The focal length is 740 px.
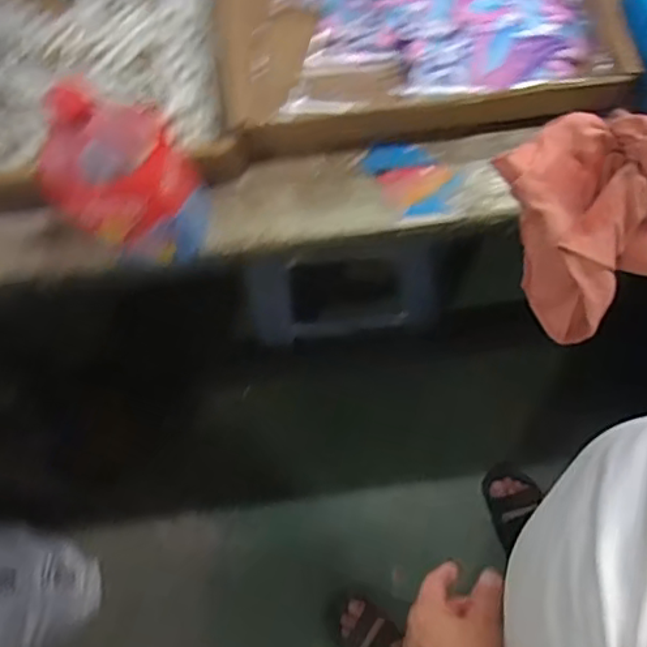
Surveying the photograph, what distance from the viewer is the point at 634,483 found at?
0.37 metres

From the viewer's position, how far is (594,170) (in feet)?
1.69

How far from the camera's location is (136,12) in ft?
2.52

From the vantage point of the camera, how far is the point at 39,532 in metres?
1.24

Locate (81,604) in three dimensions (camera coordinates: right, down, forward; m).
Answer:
(-0.380, 0.445, 1.255)

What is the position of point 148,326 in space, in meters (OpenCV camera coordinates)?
(-0.291, 0.003, 1.275)

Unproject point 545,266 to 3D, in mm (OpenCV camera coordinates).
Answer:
(167, -42, 536)

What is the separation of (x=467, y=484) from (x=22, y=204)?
3.177ft

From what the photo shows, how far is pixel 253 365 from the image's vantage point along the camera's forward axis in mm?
1339

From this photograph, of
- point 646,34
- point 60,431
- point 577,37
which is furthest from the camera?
point 60,431

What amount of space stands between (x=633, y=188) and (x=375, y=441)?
949mm

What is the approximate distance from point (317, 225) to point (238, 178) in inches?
3.55

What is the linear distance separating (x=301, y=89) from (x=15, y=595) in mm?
853

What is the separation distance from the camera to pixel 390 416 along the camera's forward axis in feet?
4.51

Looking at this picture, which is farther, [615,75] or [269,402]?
[269,402]

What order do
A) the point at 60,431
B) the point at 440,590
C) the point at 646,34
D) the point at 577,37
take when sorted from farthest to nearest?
the point at 60,431 > the point at 577,37 > the point at 646,34 > the point at 440,590

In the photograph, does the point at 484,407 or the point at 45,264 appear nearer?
the point at 45,264

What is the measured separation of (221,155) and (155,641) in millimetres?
976

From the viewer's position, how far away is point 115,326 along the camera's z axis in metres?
1.26

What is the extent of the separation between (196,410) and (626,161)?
3.212 feet

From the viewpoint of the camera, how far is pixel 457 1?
722mm

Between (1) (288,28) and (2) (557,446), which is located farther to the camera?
(2) (557,446)

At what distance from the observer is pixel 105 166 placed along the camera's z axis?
0.60 meters
